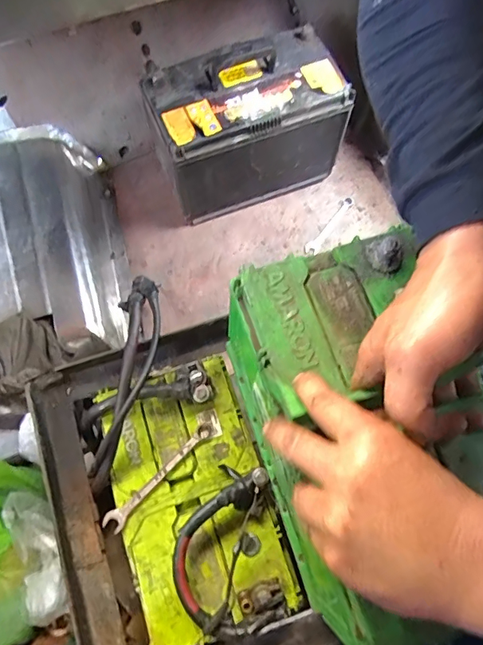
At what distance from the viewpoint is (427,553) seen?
0.740ft

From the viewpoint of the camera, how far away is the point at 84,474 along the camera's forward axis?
1.795 ft

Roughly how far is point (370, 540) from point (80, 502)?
402mm

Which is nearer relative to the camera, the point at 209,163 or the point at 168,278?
the point at 209,163

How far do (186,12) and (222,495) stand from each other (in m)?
0.762

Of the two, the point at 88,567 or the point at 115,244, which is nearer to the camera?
the point at 88,567

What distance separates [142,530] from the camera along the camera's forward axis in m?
0.509

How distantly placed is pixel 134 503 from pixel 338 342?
313 mm

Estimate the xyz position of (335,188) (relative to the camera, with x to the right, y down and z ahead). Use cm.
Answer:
(18.1, -25.6, 87.3)

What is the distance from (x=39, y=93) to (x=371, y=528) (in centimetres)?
80.7

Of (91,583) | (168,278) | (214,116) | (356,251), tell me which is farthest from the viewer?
(168,278)

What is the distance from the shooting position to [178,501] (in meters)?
0.519

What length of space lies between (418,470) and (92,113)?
82.9 centimetres

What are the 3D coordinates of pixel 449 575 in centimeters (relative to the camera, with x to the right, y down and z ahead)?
(10.1, 12.3, 22.2)

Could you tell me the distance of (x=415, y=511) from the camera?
23.2 cm

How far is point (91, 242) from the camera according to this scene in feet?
2.636

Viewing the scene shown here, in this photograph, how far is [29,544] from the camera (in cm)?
60.9

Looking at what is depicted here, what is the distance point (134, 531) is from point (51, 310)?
1.229 feet

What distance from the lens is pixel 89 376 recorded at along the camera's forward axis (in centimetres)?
57.0

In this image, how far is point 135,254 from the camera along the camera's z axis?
0.824 metres

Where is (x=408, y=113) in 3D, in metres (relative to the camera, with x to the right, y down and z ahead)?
(0.107, -0.133, 0.292)

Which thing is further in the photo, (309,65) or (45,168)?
(45,168)

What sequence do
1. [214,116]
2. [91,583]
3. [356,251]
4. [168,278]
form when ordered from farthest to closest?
[168,278] > [214,116] > [91,583] > [356,251]
